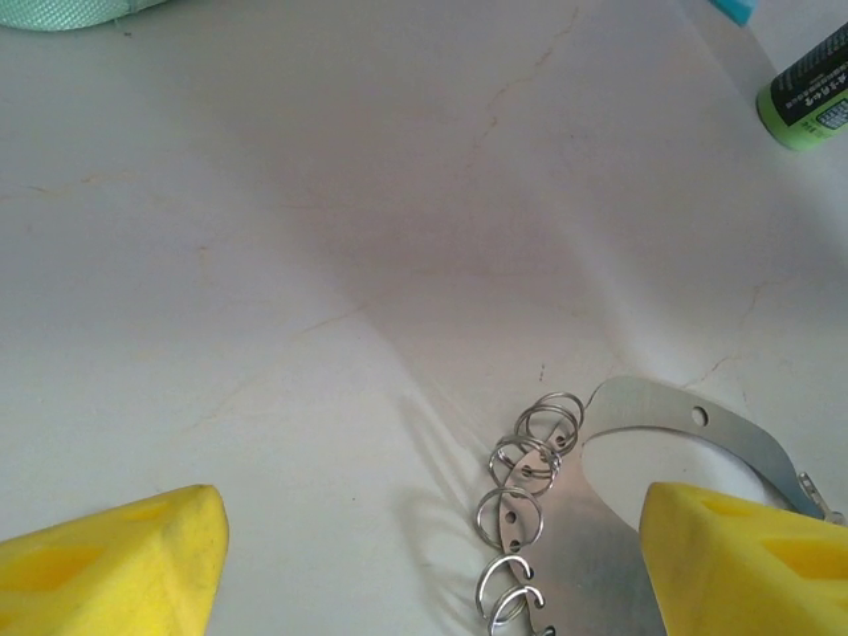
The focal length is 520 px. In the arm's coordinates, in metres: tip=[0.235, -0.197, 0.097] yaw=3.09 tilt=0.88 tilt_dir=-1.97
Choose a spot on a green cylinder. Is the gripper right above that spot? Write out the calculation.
Green cylinder: pixel (802, 106)
Spot straight below the gripper: (335, 513)
Error right in the image ~ 0.255 m
Error up in the image ~ 0.218 m
Image right, in the arm's axes = (cos(yaw), sin(yaw)) = (cos(3.09), sin(3.09)) = (-0.999, 0.052)
Image up, in the arm's axes = (-sin(yaw), cos(yaw)) = (-0.052, -0.999)
Move = error right * image right + error up * image up = 0.255 * (-0.999, 0.052) + 0.218 * (-0.052, -0.999) = (-0.266, -0.205) m
New position = tip + move = (0.235, -0.197) + (-0.266, -0.205) = (-0.031, -0.402) m
Distance to move = sqrt((-0.266)**2 + (-0.205)**2) = 0.336 m
Lined up (within 0.02 m)? 0.336 >= 0.02, so no
